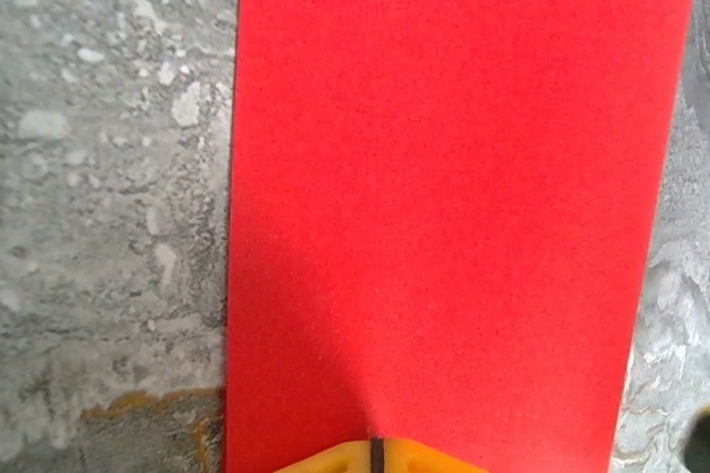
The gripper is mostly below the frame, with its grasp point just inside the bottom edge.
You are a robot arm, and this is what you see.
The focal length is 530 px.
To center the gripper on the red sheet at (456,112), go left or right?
Should be right.

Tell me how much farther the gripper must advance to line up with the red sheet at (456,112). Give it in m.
About 0.019 m, forward only.

